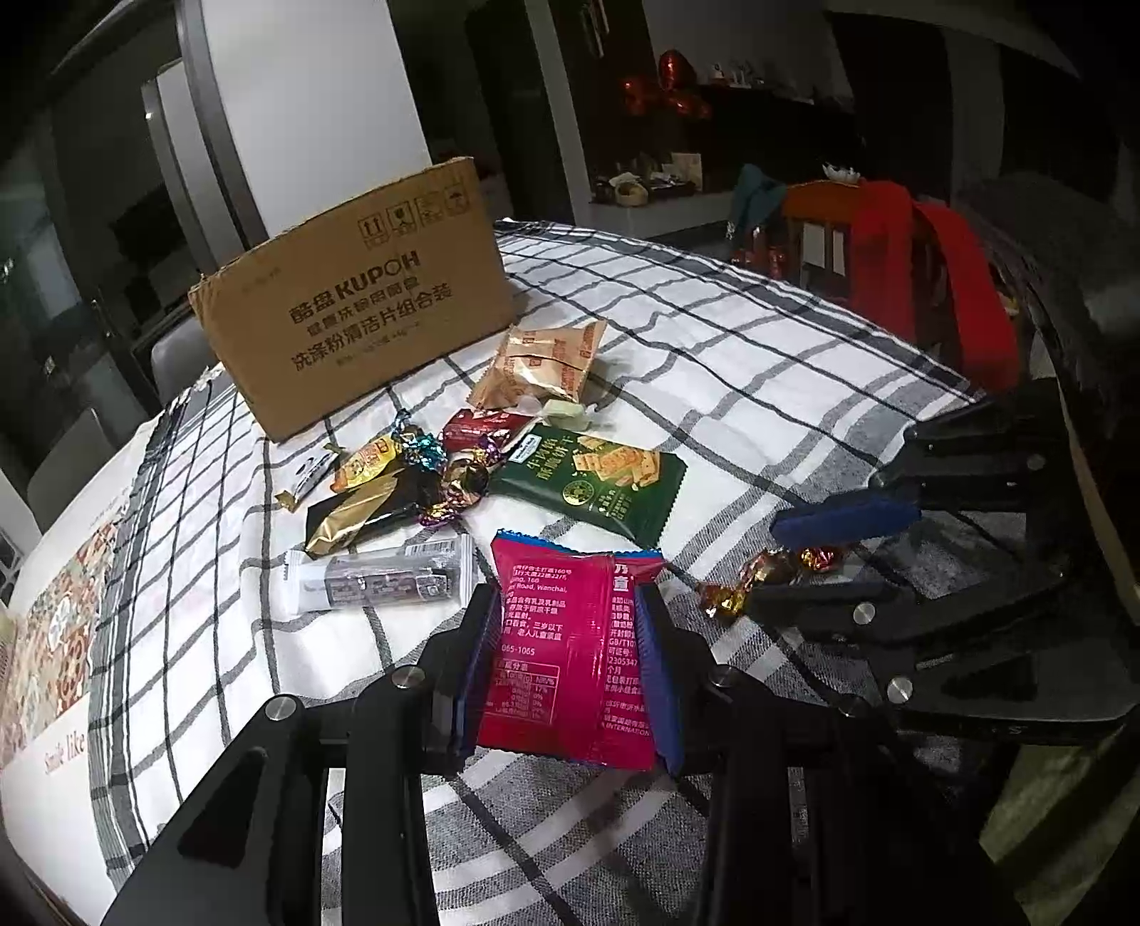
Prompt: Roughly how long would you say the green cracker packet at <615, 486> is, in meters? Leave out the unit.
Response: 0.084

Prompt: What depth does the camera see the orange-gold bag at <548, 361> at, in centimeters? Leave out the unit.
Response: 24.5

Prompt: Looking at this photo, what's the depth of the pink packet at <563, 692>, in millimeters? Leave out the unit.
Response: 101

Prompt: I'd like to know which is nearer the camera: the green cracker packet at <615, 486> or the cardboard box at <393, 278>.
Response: green cracker packet

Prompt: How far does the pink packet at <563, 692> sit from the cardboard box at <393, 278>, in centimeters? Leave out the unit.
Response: 29.9

